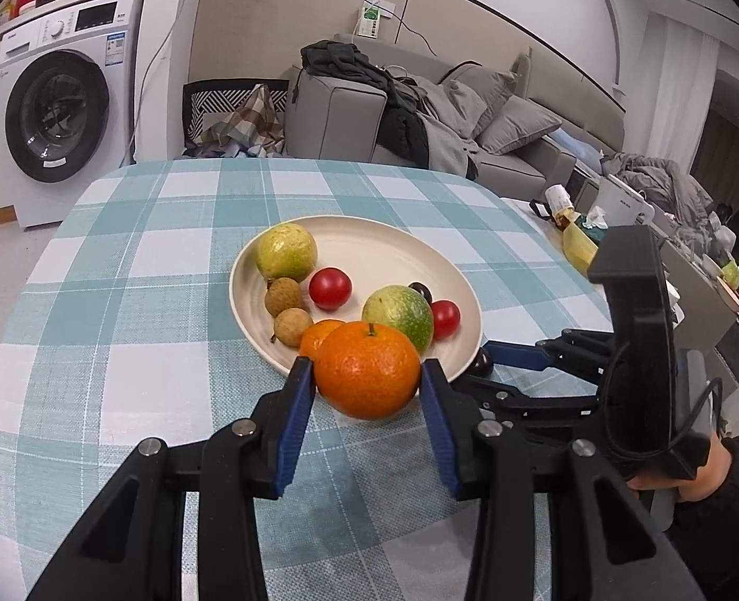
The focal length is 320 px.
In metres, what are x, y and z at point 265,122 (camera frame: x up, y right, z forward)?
(0.835, -0.495, 1.302)

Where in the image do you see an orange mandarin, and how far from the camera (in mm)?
(367, 371), 106 mm

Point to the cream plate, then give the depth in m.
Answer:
(375, 235), 0.316 m

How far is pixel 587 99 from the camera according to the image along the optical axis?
1.821 m

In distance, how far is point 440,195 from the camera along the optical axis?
19.39 inches

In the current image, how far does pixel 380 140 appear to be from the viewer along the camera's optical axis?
3.195 feet

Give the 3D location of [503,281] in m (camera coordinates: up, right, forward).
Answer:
(0.021, 0.155, 0.350)

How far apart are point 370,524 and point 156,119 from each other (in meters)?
1.221

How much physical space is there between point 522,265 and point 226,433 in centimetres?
40.3

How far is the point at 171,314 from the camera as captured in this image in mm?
209

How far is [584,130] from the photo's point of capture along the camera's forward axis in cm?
199.9

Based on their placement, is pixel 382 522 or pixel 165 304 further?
pixel 165 304

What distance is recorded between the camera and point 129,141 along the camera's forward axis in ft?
2.585

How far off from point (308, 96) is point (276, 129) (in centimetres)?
49.4

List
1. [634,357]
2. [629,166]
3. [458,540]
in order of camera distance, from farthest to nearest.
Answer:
[629,166]
[458,540]
[634,357]

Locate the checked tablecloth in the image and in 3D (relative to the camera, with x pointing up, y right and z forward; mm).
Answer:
(129, 290), at (6, -197, 211)

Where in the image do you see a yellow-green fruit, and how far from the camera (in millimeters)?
(287, 250), 224 millimeters

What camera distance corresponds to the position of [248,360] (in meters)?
0.202

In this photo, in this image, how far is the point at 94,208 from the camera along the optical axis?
26.9 centimetres

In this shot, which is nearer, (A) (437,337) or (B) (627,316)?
(B) (627,316)

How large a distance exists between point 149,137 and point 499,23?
2.010 m
